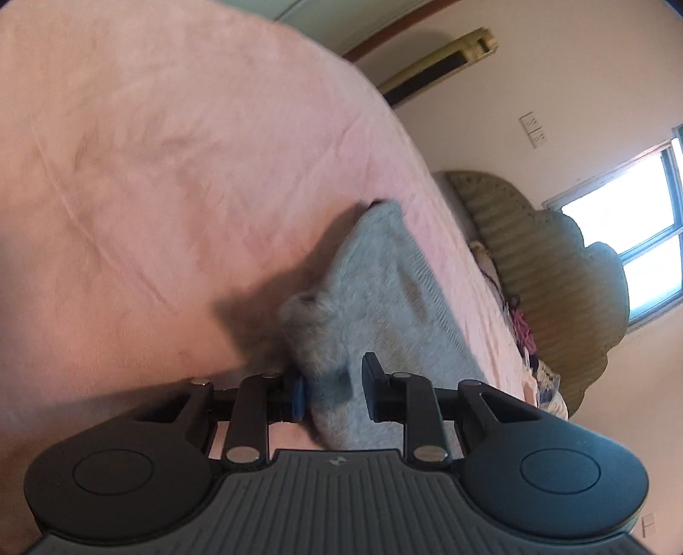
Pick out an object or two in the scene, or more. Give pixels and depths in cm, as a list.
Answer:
- pink sheet [149,170]: 13.0 cm

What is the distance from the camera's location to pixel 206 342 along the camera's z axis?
0.411 ft

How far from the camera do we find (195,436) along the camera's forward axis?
0.233ft

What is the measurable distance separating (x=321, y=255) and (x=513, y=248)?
1.60 meters

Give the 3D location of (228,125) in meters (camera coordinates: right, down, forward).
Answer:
(-0.072, -0.110, 0.188)

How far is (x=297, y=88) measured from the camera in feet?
0.97

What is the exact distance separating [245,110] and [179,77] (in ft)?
0.20

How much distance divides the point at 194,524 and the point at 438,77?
143.4 cm

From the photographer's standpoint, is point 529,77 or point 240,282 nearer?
point 240,282

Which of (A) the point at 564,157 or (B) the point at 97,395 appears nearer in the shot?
(B) the point at 97,395

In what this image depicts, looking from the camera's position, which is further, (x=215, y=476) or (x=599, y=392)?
(x=599, y=392)

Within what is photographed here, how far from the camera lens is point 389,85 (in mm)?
1115

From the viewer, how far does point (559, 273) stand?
1462 mm

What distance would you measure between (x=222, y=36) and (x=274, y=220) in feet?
0.70

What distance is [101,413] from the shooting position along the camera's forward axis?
0.08 meters

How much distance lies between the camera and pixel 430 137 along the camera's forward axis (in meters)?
1.38

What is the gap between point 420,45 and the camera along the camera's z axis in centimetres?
114.6

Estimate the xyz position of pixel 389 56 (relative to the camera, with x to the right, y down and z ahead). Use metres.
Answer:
(0.257, -1.106, 1.216)
